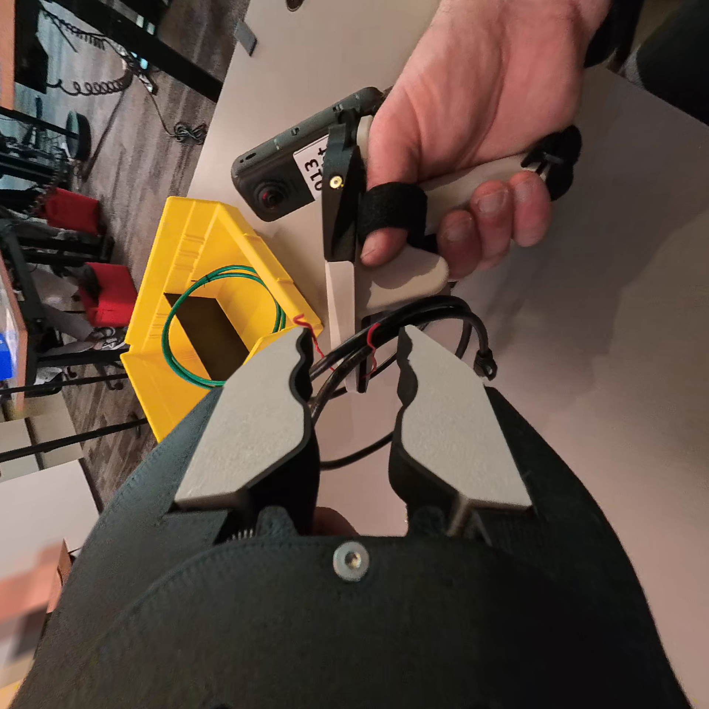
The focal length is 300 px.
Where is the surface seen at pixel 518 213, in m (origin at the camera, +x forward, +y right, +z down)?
(0.150, 0.083, -0.071)

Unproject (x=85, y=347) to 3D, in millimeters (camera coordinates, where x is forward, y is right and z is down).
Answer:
(2212, -2001, -51)

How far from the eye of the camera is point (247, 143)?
0.39m

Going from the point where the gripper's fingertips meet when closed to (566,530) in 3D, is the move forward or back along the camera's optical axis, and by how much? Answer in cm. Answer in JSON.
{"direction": "back", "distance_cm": 8.6}

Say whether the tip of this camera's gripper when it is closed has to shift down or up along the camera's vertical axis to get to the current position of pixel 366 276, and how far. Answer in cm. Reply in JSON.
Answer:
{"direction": "up", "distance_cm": 2.9}

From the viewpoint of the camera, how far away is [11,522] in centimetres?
311.1

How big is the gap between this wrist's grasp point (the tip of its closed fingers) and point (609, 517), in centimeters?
24.1

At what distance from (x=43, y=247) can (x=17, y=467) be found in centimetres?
344.0

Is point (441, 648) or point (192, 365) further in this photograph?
point (192, 365)

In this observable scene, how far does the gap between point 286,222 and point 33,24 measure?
4.483 feet

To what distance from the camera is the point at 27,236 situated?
7.839ft

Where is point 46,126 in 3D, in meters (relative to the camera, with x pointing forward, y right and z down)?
(2.447, -2.532, -1.879)

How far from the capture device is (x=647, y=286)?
19.4 cm

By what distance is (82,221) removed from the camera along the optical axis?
8.423 feet

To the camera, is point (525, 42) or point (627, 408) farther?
point (627, 408)

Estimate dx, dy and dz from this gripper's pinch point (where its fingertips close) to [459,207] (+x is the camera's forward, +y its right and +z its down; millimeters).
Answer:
(13, 54, -66)

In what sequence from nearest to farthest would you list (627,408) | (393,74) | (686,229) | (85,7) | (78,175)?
1. (686,229)
2. (627,408)
3. (393,74)
4. (85,7)
5. (78,175)

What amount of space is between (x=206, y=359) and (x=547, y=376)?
37.2cm

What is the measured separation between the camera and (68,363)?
193.9 cm

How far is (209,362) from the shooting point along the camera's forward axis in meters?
0.38

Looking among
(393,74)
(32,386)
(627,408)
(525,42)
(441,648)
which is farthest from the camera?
(32,386)

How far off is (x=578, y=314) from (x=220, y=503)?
25.3 cm

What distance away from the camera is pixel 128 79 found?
5.403 ft

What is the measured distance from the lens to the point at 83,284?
7.071ft

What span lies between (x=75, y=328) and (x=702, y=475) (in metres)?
3.12

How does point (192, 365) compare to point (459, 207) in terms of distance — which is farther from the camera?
point (192, 365)

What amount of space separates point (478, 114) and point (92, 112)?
3748mm
